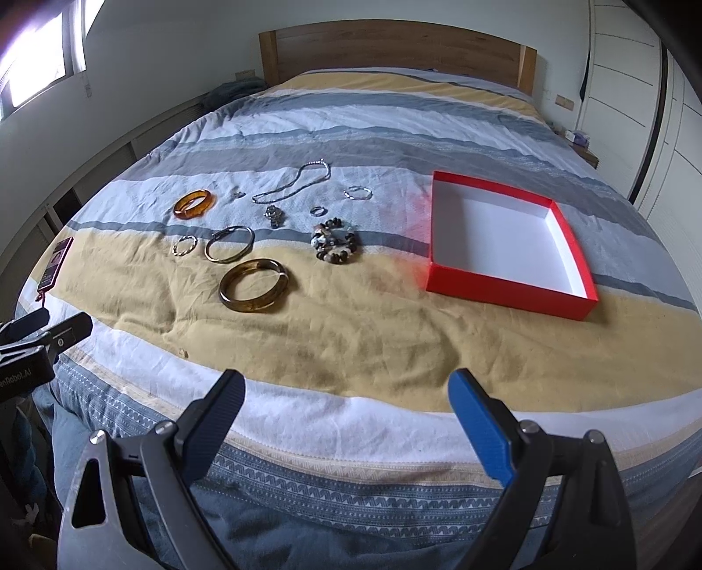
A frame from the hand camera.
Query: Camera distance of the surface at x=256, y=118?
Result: about 0.785 metres
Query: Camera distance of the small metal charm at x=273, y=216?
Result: about 0.346 metres
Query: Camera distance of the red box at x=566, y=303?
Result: about 0.209 metres
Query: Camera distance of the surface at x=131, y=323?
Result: about 0.247 metres
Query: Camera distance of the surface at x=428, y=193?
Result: about 0.374 metres
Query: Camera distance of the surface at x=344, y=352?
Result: about 0.219 metres
